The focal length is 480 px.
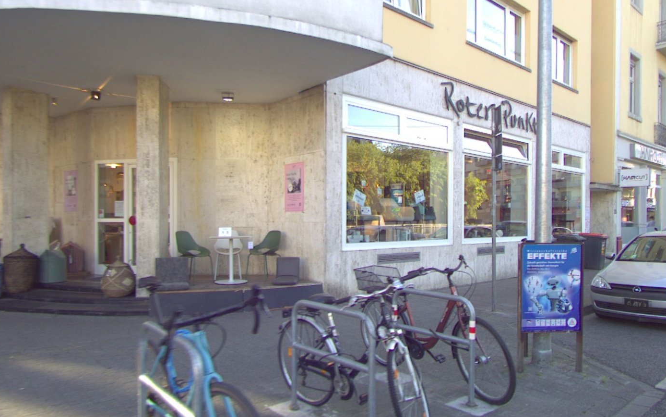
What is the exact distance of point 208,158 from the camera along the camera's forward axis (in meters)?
9.06

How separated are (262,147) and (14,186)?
4289 millimetres

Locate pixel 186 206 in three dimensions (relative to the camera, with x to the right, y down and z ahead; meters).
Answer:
(-2.78, -0.03, 8.98)

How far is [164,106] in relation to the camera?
29.7 feet

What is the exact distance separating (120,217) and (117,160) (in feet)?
3.56

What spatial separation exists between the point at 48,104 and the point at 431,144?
771cm

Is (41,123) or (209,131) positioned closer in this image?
(209,131)

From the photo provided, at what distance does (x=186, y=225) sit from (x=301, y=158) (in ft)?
8.42

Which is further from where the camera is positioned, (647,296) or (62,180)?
(62,180)

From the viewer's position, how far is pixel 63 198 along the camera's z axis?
10110 mm

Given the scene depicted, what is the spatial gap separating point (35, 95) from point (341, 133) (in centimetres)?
540

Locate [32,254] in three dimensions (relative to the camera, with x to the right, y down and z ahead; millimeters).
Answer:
(-4989, 744, 7811)

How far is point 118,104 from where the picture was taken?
9326mm

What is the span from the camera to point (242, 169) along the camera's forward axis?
914 centimetres

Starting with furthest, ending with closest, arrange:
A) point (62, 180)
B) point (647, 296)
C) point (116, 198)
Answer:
point (62, 180) → point (116, 198) → point (647, 296)

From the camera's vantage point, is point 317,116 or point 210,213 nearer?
point 317,116

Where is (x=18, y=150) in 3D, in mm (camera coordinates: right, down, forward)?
(-5368, -945, 8070)

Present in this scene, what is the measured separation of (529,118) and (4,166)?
1168cm

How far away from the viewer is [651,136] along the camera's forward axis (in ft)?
63.3

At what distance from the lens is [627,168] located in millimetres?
16993

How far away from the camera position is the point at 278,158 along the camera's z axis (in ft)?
29.3

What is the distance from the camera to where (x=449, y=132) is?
33.6 ft

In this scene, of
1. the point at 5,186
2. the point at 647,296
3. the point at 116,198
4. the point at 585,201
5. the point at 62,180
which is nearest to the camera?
the point at 647,296
